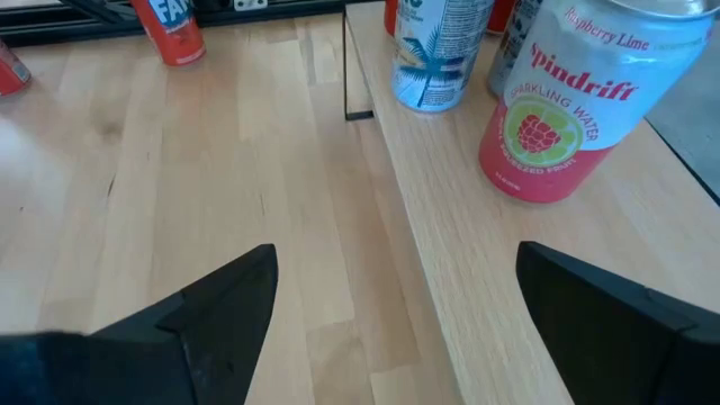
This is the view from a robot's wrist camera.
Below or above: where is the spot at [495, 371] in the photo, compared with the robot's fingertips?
In the photo, the spot at [495, 371] is below the robot's fingertips.
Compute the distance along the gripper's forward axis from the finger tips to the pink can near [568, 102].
73mm in the pointing direction.
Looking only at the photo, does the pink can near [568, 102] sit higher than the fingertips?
Yes.
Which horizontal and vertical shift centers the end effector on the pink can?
83mm right and 40mm up.
